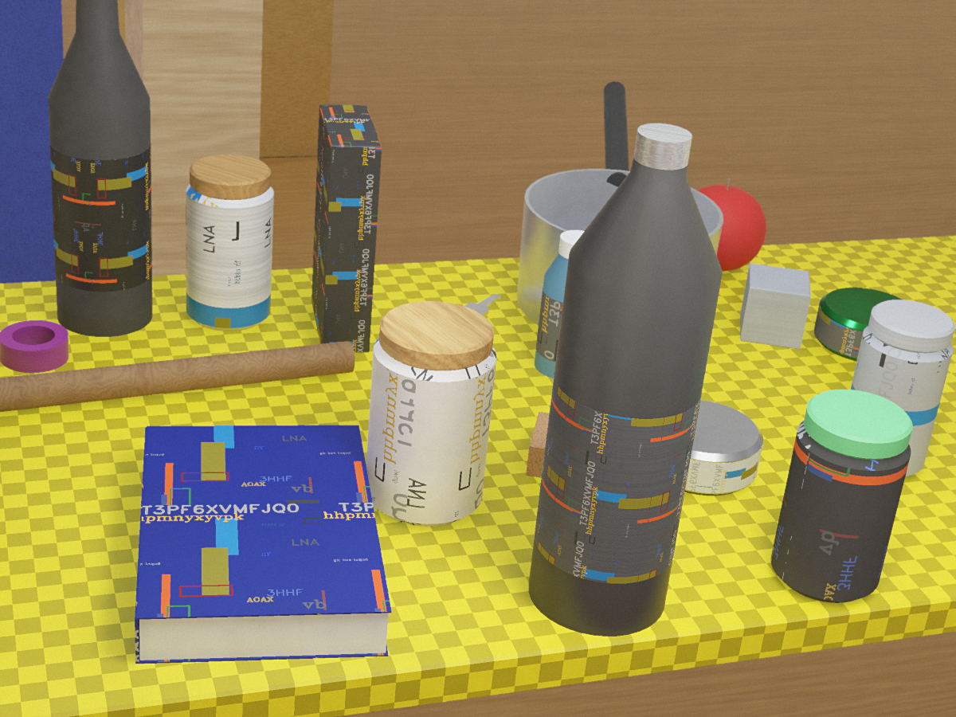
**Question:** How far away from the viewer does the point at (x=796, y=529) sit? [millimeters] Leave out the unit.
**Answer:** 1013

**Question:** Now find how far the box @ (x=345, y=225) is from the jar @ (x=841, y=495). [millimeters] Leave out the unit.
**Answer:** 446

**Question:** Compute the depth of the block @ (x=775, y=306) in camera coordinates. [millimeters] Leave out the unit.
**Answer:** 1335

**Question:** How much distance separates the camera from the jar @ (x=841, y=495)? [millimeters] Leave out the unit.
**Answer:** 984

